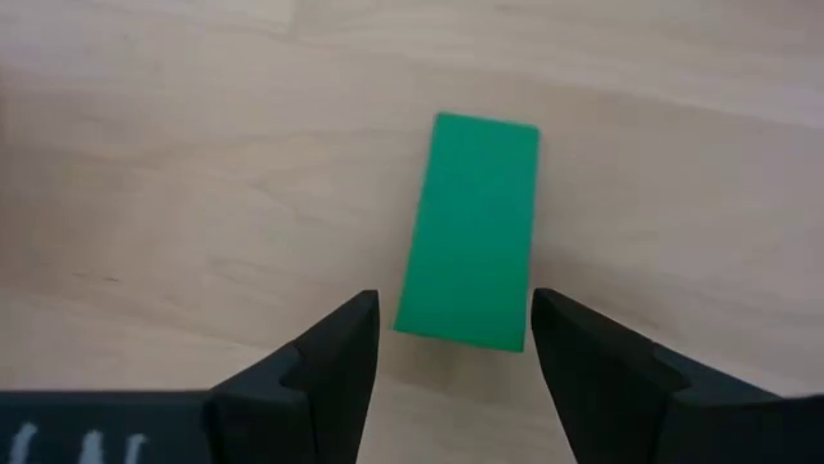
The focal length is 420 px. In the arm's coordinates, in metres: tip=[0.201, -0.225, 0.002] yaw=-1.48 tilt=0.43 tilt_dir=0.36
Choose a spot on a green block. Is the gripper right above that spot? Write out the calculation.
Green block: pixel (470, 231)
Spot straight below the gripper: (452, 305)
Offset right in the image ~ 0.004 m
Offset up in the image ~ 0.019 m
Image right, in the arm's axes = (cos(yaw), sin(yaw)) = (cos(-1.48), sin(-1.48)) = (0.091, -0.996)
Image up, in the arm's axes = (-sin(yaw), cos(yaw)) = (0.996, 0.091)
Move = offset right * image right + offset up * image up = 0.004 * (0.091, -0.996) + 0.019 * (0.996, 0.091) = (0.019, -0.002) m
Goal = tip + move = (0.201, -0.225) + (0.019, -0.002) = (0.220, -0.227) m
Length of the move = sqrt(0.019**2 + (-0.002)**2) = 0.019 m
Lined up (within 0.02 m)? 0.019 < 0.02, so yes
